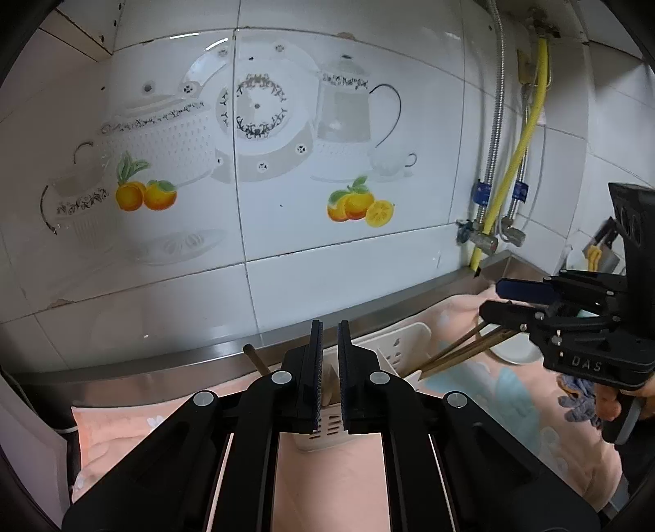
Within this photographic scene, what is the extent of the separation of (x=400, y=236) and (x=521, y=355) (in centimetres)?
36.8

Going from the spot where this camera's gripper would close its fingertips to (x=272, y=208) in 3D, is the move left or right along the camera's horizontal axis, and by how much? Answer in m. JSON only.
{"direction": "left", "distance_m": 0.059}

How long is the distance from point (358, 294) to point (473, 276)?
287 mm

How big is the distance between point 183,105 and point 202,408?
0.229 m

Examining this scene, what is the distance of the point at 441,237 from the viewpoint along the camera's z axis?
40.5 centimetres

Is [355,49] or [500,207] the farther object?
[500,207]

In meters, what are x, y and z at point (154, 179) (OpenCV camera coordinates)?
(-0.161, -0.079, 0.182)

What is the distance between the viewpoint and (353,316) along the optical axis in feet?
1.184

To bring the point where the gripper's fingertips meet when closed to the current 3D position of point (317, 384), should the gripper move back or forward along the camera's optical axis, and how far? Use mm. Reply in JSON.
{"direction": "back", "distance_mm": 52}

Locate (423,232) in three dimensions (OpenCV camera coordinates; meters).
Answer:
(0.146, -0.050, 0.376)

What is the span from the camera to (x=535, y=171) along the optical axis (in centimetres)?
43.0

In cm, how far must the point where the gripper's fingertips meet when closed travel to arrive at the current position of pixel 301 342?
21.1

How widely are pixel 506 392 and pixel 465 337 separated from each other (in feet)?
0.770

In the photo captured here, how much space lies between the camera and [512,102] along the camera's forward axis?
33.6 centimetres

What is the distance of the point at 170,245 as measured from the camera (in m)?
0.218

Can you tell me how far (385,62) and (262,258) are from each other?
0.272m

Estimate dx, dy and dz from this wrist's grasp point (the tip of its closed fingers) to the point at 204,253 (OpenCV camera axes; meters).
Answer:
(-0.130, -0.046, 0.110)

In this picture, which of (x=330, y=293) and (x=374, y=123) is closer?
(x=374, y=123)

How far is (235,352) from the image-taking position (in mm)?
288

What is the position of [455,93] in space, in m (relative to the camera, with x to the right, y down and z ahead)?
(0.186, -0.255, 0.276)

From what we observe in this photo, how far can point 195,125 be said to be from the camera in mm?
177

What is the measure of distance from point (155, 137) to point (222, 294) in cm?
18.5

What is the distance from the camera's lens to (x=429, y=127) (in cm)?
28.7

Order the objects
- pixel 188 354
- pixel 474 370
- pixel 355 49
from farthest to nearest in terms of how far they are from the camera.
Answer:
pixel 474 370
pixel 188 354
pixel 355 49

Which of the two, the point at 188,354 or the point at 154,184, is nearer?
the point at 154,184

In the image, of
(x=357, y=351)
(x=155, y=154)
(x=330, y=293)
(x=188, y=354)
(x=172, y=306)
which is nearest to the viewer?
(x=357, y=351)

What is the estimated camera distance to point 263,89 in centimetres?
18.8
